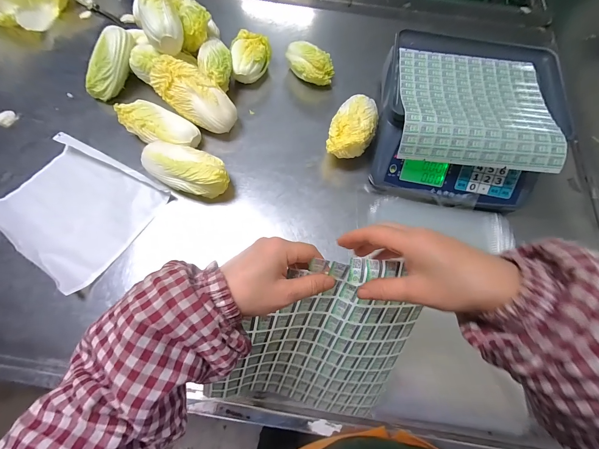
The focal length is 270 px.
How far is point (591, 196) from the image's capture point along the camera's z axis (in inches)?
23.97

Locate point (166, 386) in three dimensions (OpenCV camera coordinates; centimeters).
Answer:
(-9.1, 11.0, 18.1)

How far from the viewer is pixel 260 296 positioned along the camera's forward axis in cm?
22.1

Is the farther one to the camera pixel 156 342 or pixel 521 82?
pixel 521 82

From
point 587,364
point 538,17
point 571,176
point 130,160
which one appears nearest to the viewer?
point 587,364

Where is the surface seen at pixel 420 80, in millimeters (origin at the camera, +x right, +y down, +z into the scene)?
(249, -296, 544)

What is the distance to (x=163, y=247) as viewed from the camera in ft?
1.762

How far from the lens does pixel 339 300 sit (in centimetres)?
28.7

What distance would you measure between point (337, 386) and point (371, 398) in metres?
0.062

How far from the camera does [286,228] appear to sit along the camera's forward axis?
1.911 feet

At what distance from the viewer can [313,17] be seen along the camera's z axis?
2.752 ft

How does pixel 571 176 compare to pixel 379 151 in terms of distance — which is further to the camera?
pixel 571 176

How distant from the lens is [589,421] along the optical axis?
172 mm

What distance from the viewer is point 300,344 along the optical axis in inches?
13.17

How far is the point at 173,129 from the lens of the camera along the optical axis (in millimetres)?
569

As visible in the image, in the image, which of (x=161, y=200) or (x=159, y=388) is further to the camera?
(x=161, y=200)

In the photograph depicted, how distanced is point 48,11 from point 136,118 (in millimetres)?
533

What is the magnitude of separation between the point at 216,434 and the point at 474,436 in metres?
1.037

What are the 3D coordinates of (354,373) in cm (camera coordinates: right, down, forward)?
(7.2, 19.6, 34.9)

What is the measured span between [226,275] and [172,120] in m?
0.491

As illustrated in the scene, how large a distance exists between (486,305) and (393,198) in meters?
0.406

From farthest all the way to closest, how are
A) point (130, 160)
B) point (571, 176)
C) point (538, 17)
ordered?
point (538, 17) → point (571, 176) → point (130, 160)

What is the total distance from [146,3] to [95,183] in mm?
392
